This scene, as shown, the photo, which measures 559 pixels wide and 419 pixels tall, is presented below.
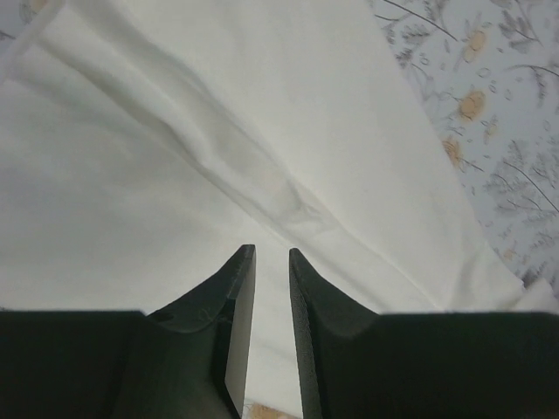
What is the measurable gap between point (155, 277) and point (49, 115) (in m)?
0.098

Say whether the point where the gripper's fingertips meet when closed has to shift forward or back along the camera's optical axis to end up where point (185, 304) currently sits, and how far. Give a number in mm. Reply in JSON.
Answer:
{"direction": "back", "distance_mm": 66}

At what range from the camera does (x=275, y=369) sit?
0.882ft

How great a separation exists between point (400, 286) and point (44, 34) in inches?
10.79

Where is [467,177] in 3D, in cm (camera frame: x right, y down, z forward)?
(14.2, -2.6, 24.8)

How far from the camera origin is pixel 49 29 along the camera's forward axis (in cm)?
13.3

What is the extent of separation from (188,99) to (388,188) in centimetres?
13.9

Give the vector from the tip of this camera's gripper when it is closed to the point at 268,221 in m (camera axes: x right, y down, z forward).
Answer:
(-0.001, -0.013, 0.057)

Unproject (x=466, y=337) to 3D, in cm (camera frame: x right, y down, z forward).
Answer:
(1.8, 1.2, 3.1)

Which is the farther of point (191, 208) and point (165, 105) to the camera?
point (191, 208)

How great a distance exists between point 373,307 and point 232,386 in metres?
0.222

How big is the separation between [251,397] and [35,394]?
280 millimetres

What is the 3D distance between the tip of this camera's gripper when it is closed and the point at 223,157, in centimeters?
6.1

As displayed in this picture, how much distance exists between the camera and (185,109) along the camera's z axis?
6.41 inches

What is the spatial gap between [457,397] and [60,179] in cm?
17.5

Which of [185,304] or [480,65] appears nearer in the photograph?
[185,304]

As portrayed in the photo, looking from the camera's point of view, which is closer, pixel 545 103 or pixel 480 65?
pixel 480 65

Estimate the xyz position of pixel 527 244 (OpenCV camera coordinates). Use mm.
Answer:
(237, 30, 315)

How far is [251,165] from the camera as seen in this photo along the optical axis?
187 millimetres

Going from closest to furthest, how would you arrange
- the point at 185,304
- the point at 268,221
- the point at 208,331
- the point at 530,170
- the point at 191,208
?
the point at 208,331 → the point at 185,304 → the point at 191,208 → the point at 268,221 → the point at 530,170

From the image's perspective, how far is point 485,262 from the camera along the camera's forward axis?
304 millimetres

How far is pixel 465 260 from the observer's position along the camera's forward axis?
0.957 ft

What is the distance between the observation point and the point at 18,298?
0.175 meters

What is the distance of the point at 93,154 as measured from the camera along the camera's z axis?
0.157 m

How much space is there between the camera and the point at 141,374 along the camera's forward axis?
3.4 cm

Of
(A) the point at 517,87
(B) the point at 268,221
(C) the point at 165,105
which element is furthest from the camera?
(A) the point at 517,87

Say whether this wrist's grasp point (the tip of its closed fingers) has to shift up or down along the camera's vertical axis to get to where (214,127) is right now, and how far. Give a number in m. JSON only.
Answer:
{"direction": "up", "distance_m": 0.061}
